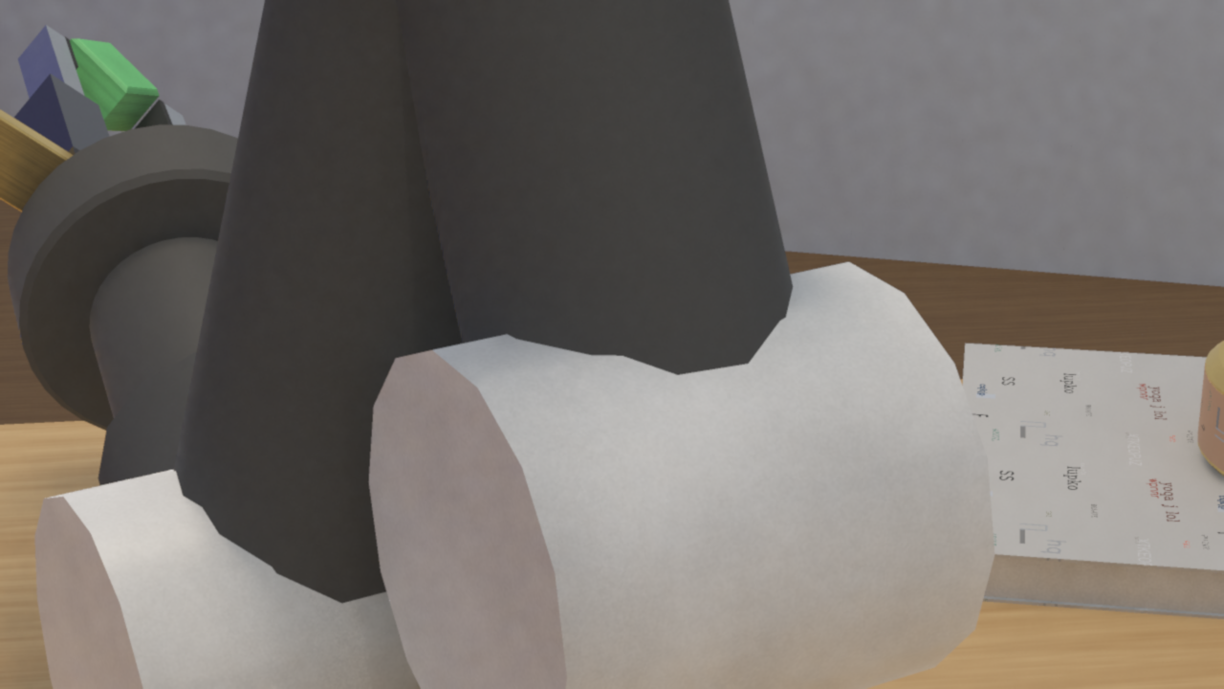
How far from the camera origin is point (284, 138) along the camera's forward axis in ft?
1.498

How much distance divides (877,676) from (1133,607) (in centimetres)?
28.9

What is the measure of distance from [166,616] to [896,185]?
2433 mm

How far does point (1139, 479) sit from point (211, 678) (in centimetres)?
38.8

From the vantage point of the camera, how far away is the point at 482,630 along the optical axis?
0.427 meters

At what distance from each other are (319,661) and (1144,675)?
29.8 cm

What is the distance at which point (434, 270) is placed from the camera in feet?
1.508

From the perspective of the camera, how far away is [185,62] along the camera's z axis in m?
3.012

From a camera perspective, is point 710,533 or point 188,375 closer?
point 710,533

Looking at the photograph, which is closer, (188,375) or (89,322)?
(188,375)

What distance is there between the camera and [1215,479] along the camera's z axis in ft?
2.503

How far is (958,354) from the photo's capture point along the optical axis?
2614mm

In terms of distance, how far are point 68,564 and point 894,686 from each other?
27.1 cm

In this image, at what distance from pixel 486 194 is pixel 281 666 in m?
0.112

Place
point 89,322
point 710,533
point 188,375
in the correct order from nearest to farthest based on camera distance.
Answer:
point 710,533, point 188,375, point 89,322

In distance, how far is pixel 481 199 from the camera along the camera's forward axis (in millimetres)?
428

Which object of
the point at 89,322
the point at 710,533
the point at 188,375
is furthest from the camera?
the point at 89,322

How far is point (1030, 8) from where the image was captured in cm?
272.8

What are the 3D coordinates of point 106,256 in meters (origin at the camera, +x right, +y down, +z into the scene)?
(-0.131, -0.023, 0.613)

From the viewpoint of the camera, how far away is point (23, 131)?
2.034ft

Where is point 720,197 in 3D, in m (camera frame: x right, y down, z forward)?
(0.020, -0.027, 0.428)

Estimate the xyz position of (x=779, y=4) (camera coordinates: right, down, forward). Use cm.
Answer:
(19.9, -40.3, 279.7)
